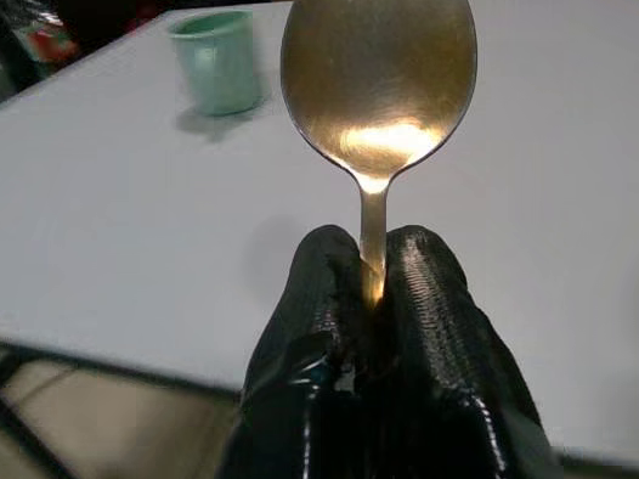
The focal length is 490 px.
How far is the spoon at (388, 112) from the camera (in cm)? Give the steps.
Actual span: about 4.2 cm
Edges: (281, 63), (447, 139)
Span in the image = sqrt((447 - 281)^2 + (139 - 63)^2) = 183 px
Depth = focal length * actual span / span in the image = 490 * 4.2 / 183 = 11.2 cm
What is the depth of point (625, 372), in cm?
20.5
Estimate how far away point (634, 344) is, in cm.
21.5
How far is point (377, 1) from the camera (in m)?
0.112
